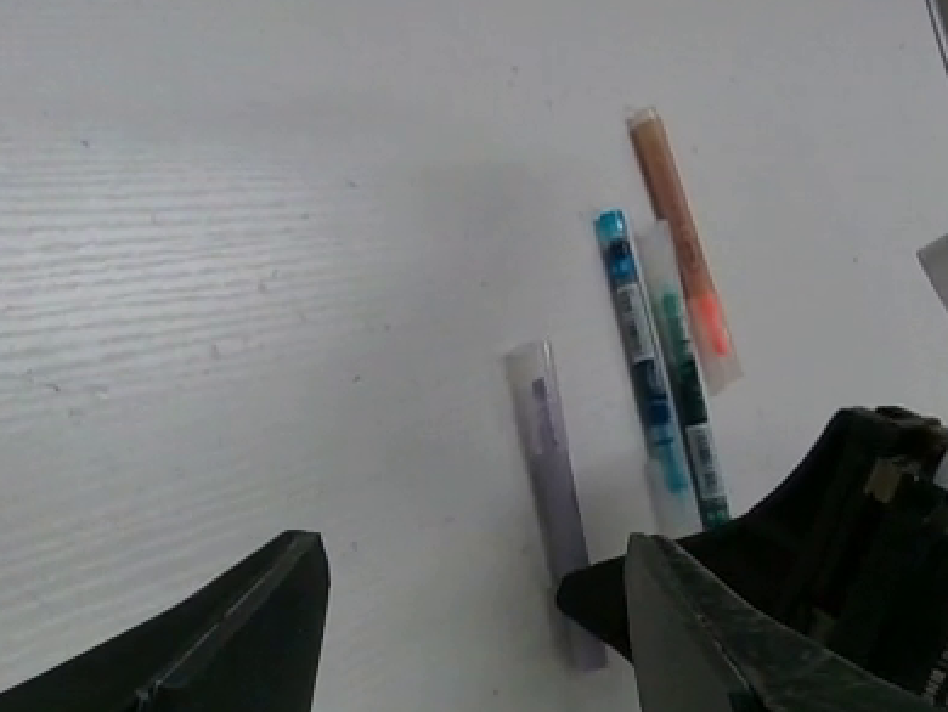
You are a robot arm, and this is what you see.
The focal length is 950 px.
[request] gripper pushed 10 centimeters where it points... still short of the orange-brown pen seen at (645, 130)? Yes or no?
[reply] yes
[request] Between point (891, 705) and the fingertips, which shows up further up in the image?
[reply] The fingertips are further up in the image.
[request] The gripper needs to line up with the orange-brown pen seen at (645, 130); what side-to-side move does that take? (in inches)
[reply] Should be 2.5 inches right.
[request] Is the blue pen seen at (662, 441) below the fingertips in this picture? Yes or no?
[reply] No.
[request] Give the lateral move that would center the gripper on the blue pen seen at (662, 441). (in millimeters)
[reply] Approximately 65 millimeters right.
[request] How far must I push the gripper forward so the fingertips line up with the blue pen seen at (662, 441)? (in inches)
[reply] Close to 6.0 inches.
